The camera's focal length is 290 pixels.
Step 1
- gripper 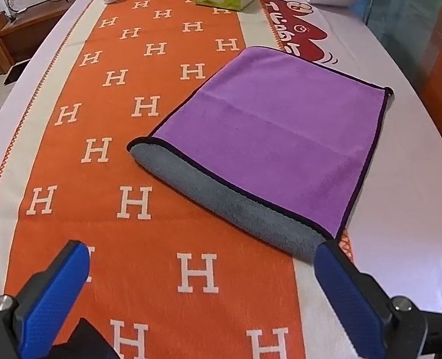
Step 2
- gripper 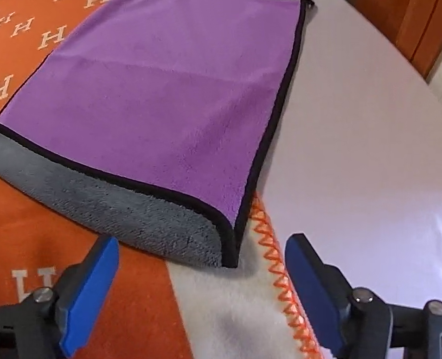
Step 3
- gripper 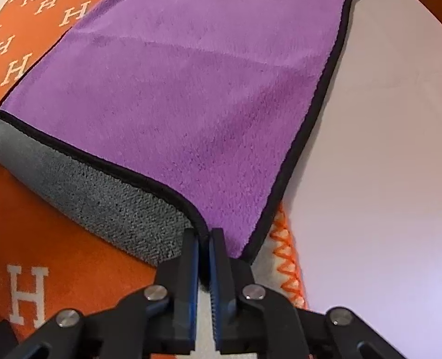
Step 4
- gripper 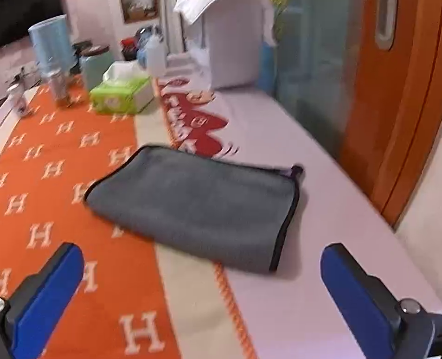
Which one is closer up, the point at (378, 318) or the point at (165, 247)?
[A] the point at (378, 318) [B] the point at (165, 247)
A
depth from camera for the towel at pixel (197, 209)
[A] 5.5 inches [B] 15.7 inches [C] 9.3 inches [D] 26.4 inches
B
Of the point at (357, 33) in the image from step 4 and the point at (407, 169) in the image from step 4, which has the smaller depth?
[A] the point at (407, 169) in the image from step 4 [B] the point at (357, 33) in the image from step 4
A
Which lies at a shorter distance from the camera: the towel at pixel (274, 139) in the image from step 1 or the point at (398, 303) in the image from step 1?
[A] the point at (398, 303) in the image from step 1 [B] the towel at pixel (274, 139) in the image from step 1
A
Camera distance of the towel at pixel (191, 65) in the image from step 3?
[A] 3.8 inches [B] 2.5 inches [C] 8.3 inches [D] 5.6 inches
C
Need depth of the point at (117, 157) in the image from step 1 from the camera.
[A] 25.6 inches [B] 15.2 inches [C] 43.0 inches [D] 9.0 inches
B
